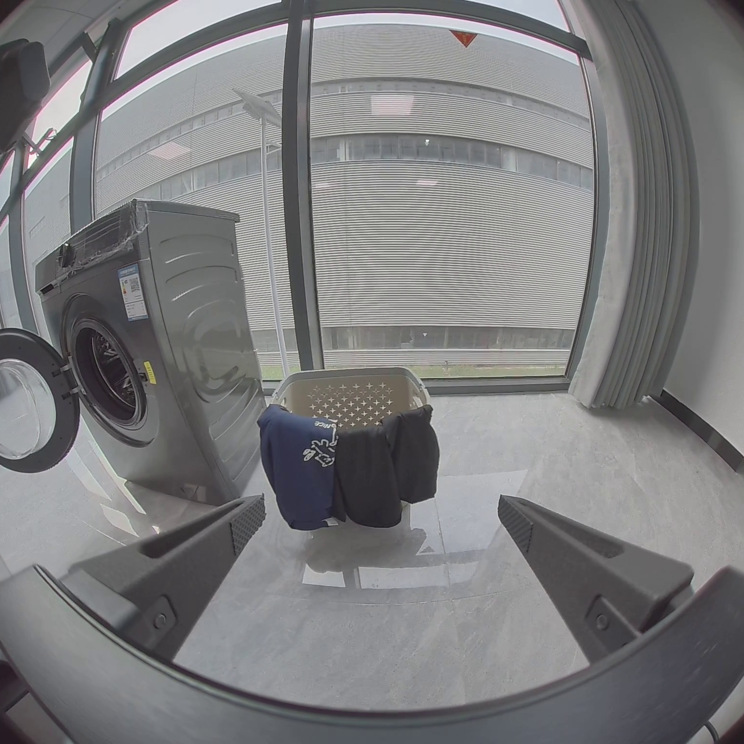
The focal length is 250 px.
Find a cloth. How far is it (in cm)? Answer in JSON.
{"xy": [385, 463], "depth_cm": 53.2}
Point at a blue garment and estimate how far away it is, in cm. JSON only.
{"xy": [298, 445], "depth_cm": 49.1}
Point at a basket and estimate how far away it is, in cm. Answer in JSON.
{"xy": [353, 399], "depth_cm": 77.8}
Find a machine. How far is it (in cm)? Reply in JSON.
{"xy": [166, 425], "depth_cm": 50.6}
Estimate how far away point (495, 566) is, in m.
0.497
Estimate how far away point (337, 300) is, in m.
1.165
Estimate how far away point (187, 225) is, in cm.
45.2
